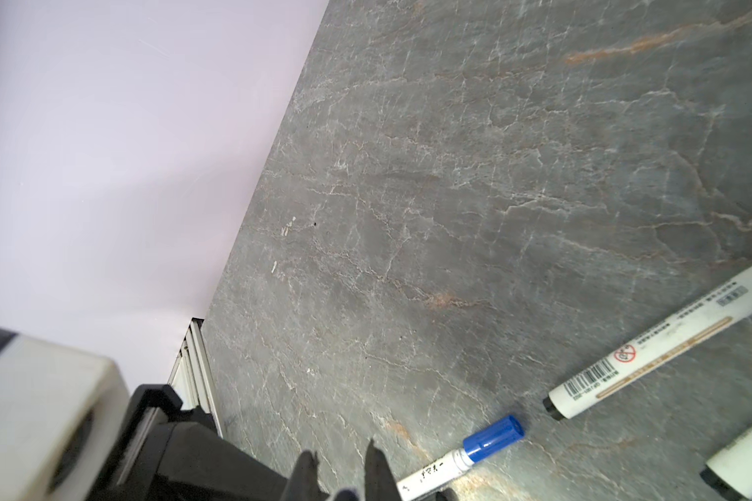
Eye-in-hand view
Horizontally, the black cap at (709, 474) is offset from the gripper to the right.
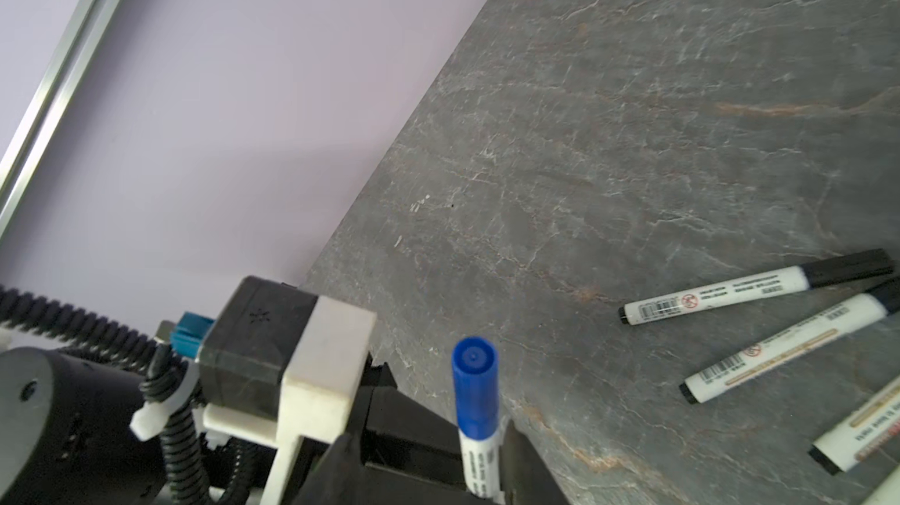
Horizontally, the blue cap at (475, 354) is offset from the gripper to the right.
